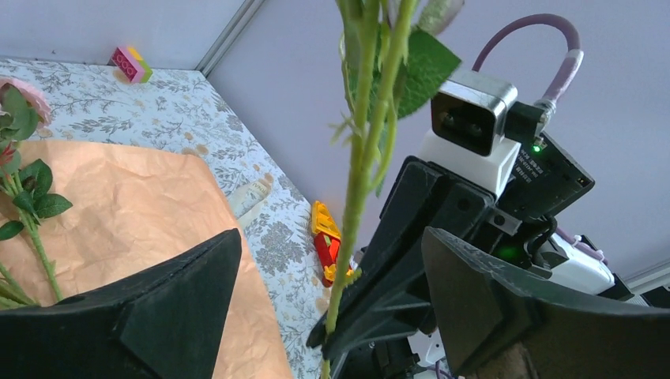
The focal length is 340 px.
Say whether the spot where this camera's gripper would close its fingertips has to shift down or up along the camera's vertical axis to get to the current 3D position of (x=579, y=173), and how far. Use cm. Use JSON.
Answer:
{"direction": "up", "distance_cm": 3.3}

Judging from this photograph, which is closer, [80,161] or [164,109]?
[80,161]

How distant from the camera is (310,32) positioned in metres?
0.81

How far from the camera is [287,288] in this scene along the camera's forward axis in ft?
2.14

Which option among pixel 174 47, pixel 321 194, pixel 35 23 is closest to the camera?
pixel 35 23

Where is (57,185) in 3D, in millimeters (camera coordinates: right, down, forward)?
(-353, -9, 425)

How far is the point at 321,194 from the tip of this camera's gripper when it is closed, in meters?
0.77

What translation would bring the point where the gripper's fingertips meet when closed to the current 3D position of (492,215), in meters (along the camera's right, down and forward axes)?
(0.095, -0.005, 0.052)

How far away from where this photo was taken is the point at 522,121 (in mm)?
187

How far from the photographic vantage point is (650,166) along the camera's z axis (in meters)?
0.65

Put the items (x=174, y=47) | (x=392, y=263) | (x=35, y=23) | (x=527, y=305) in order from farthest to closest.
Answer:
(x=174, y=47) → (x=35, y=23) → (x=392, y=263) → (x=527, y=305)

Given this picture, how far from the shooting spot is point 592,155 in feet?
2.23

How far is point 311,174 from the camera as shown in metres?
0.91

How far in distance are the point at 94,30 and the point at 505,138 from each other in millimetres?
705

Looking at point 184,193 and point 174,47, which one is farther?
point 174,47

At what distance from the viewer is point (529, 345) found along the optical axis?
0.07 metres

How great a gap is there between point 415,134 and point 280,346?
1.770ft

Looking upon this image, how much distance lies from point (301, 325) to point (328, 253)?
18.9cm

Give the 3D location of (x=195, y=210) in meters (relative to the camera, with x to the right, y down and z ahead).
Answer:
(-0.232, 0.028, 0.556)

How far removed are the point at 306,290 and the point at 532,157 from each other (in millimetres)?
539

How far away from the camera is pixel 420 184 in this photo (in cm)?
20.5

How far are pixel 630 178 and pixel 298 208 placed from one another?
0.71 metres

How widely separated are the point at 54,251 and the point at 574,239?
2.135 feet

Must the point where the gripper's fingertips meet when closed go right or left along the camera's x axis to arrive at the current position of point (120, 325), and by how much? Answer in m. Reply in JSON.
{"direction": "left", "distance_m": 0.041}

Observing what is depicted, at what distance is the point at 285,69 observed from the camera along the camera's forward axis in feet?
2.79

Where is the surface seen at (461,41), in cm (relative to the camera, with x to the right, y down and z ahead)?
(25.9, -31.5, 69.9)

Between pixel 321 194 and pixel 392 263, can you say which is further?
pixel 321 194
